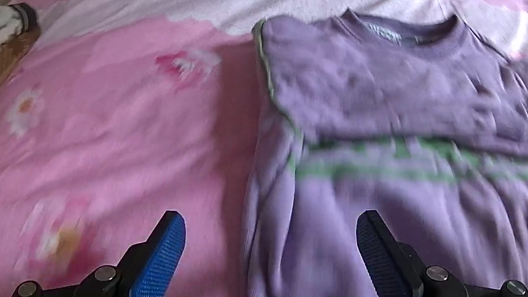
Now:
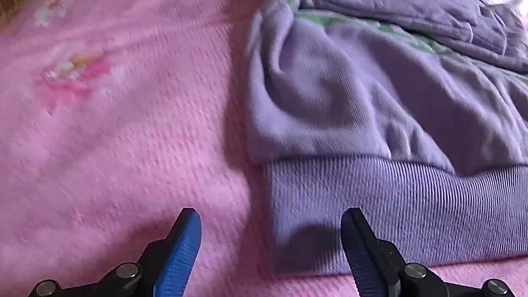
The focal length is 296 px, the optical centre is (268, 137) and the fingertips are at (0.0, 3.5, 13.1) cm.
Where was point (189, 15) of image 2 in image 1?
[172, 141]
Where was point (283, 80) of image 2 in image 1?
out of view
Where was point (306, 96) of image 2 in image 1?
out of view
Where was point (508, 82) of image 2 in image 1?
[525, 203]
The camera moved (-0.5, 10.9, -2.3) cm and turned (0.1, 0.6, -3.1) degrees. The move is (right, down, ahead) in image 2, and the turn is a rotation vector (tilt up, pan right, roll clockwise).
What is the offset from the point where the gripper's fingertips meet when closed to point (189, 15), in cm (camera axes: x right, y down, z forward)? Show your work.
Same point in image 1: (172, 141)
Lens distortion: too large to triangulate
Depth ~ 24.1 cm
Right of the camera ~ -7.1 cm
Down from the camera ~ -10.9 cm
From the fingertips = (right, down, depth) - fingertips = (-7.1, -10.9, 24.1) - (0.0, 3.5, 13.1) = (-7.1, -14.4, 11.0) cm
Is that point where the fingertips would close? no
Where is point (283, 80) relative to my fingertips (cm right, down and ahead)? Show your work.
Same point in image 1: out of view, so can't triangulate
Depth ~ 15.0 cm
Right of the camera = (x - centre x) * depth / focal length = (283 - 268) * 15.0 / 296 = 0.8 cm
Down from the camera = (y - centre y) * depth / focal length = (80 - 137) * 15.0 / 296 = -2.9 cm
From the fingertips = (right, down, depth) - fingertips = (0.8, -2.9, 15.0) - (0.0, 3.5, 13.1) = (0.8, -6.4, 1.9) cm
Is that point where the fingertips would close? no
